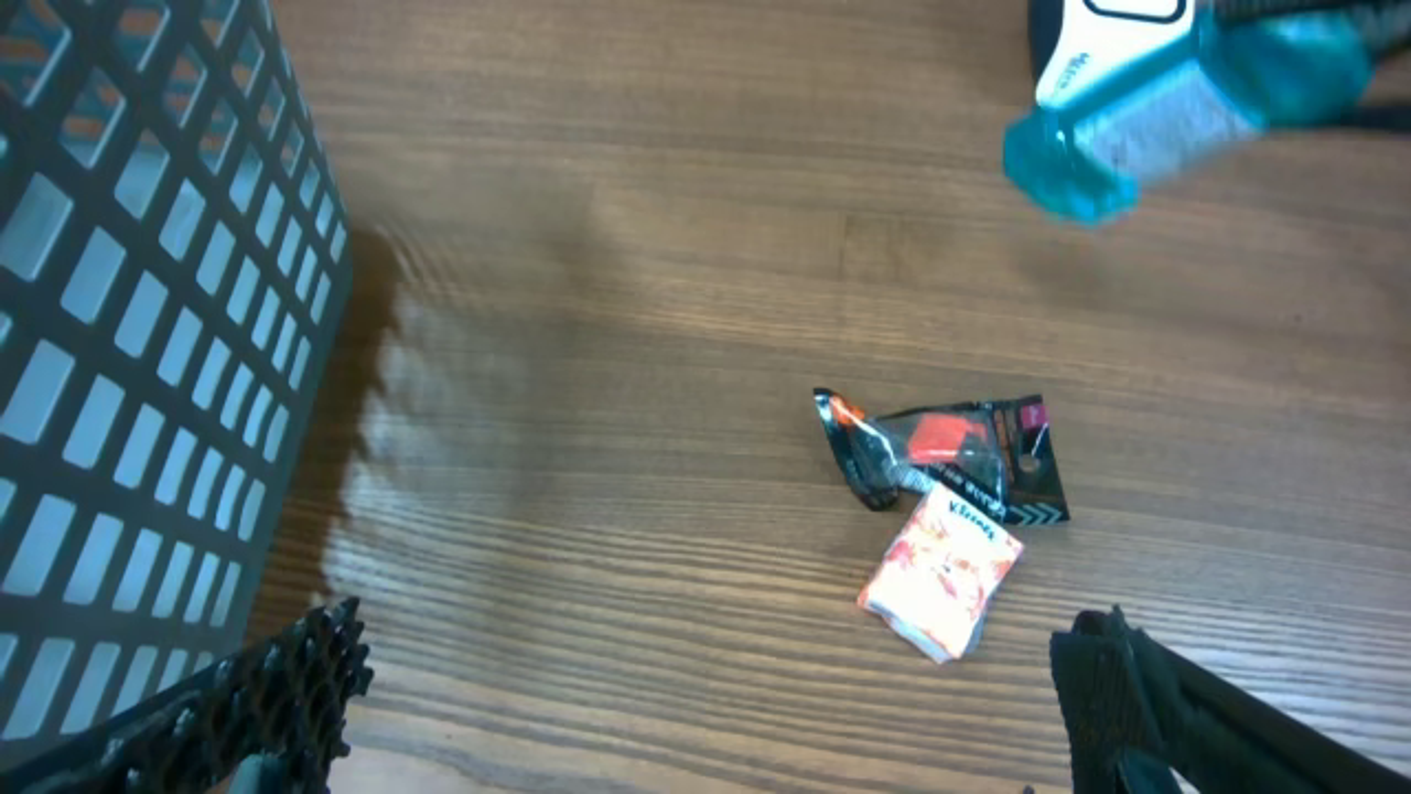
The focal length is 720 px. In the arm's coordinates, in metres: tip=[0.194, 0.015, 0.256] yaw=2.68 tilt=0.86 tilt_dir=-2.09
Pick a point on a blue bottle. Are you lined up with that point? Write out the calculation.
Blue bottle: at (1251, 78)
Spot straight below the gripper: (663, 689)
Offset right in the picture ≈ 0.233 m
Offset up in the picture ≈ 0.233 m
Picture right, in the arm's axes = (cos(yaw), sin(yaw)) = (cos(2.68), sin(2.68)) = (-0.895, 0.445)
Picture up, in the arm's axes = (-sin(yaw), cos(yaw)) = (-0.445, -0.895)
Move = offset right · picture right + offset up · picture up = 0.233 · (-0.895, 0.445) + 0.233 · (-0.445, -0.895) = (-0.312, -0.105) m
Goal = tip + move = (0.194, 0.015) + (-0.312, -0.105) = (-0.118, -0.090) m
Distance to move = √((-0.312)² + (-0.105)²) = 0.329 m
Lined up (within 0.02 m)? 0.329 ≥ 0.02, so no
